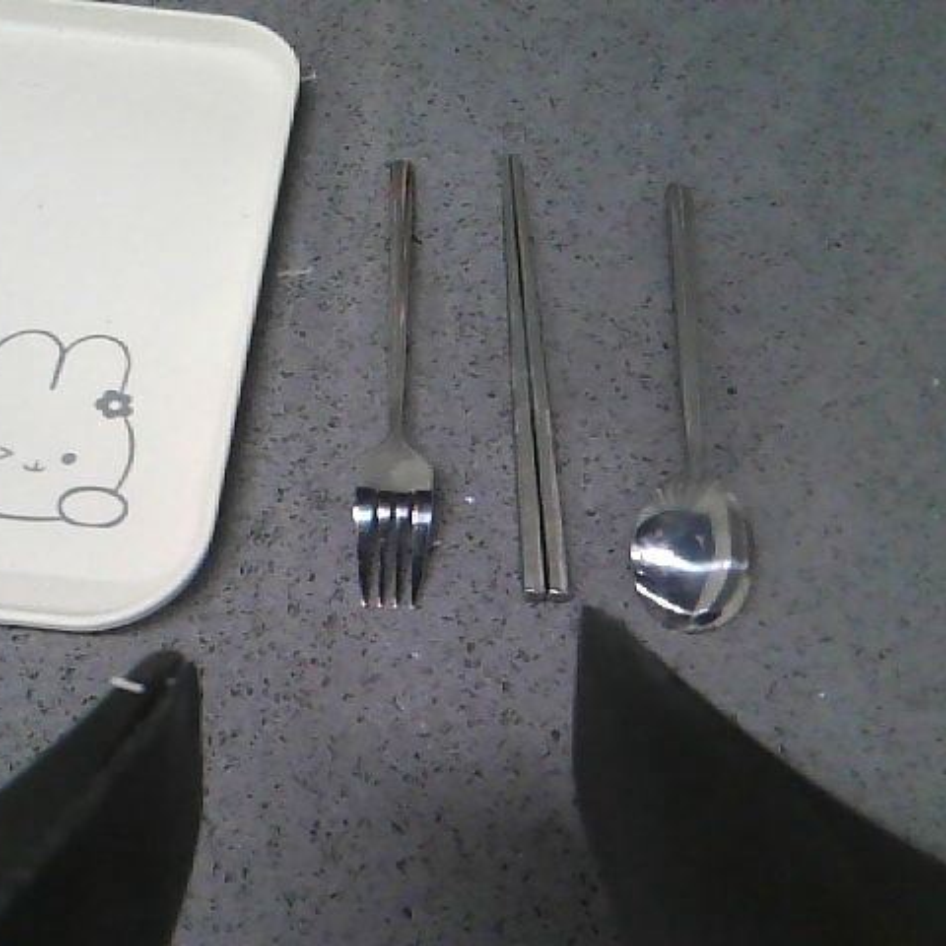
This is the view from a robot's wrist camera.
Can you see if the spoon at pixel <692, 537> is left of the fingertips?
No.

How far in front of the tool tip does the fork at pixel <395, 477> sit along the gripper's axis, ignoring sideways offset?
18.8 centimetres.

Report the depth value at the spoon at pixel <692, 537>.
30.2 centimetres.

